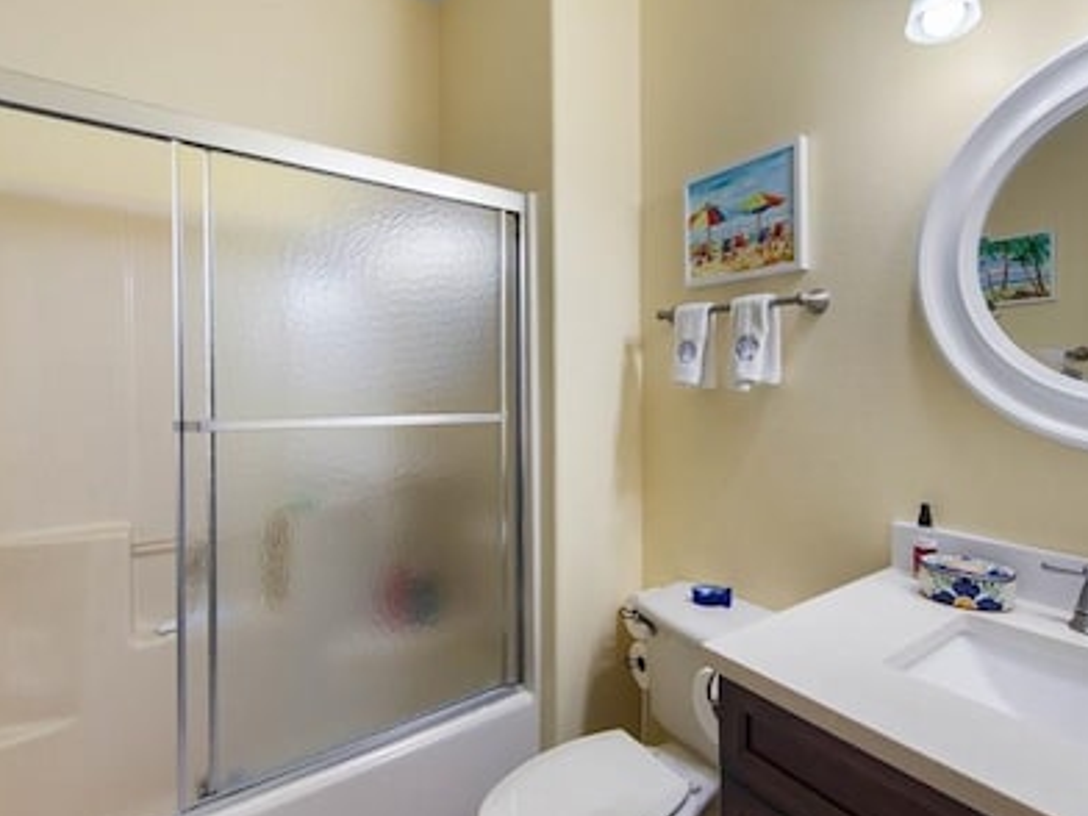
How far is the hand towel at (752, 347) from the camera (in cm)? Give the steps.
Opposite edges: (756, 294), (757, 386)
True span ≈ 21.4 cm
Apparent span = √((757 − 756)² + (386 − 294)²) = 92 px
Focal length ≈ 610 px
Depth = focal length × true span ÷ apparent span = 610 × 21.4 ÷ 92 = 141.9 cm
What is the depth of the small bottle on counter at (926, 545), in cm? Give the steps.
Opposite edges: (928, 502), (917, 576)
True span ≈ 14.3 cm
Apparent span = √((928 − 917)² + (576 − 502)²) = 75 px
Depth = focal length × true span ÷ apparent span = 610 × 14.3 ÷ 75 = 116.3 cm
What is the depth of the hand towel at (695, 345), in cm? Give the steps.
Opposite edges: (692, 301), (692, 388)
True span ≈ 21.9 cm
Apparent span = 388 − 301 = 87 px
Depth = focal length × true span ÷ apparent span = 610 × 21.9 ÷ 87 = 153.6 cm
